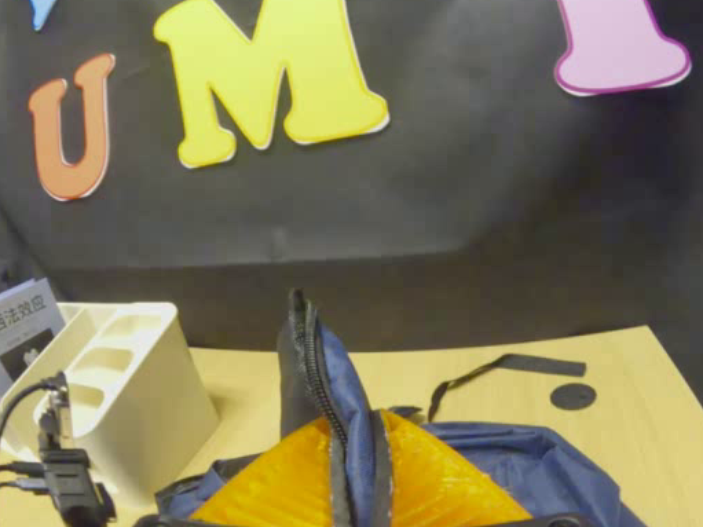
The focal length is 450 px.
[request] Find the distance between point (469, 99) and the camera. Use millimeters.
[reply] It's roughly 479 millimeters from the lens.
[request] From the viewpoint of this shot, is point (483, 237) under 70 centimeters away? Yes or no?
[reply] Yes
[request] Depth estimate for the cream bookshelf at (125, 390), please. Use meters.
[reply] 0.38 meters, roughly.
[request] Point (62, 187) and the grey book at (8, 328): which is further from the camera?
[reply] The farther one is point (62, 187).
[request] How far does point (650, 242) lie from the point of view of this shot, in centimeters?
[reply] Estimated at 48 centimeters.
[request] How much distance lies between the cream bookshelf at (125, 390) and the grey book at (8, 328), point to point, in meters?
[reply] About 0.19 meters apart.
